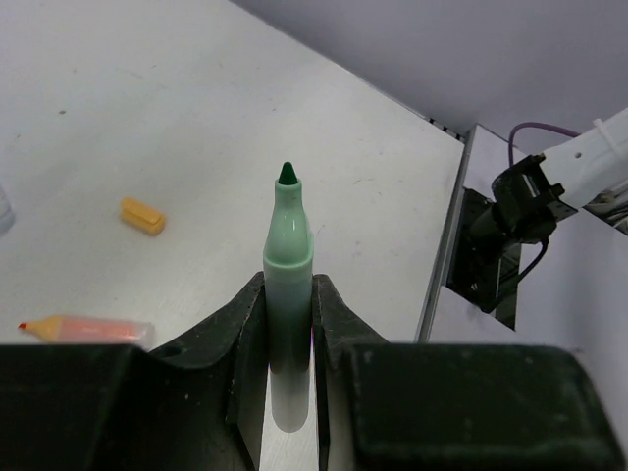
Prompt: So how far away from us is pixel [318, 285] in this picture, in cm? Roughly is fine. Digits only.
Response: 13

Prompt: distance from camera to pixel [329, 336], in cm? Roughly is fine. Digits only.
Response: 9

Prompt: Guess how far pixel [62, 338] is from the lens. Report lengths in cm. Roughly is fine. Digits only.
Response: 31

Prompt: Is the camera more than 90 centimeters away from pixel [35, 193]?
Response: no

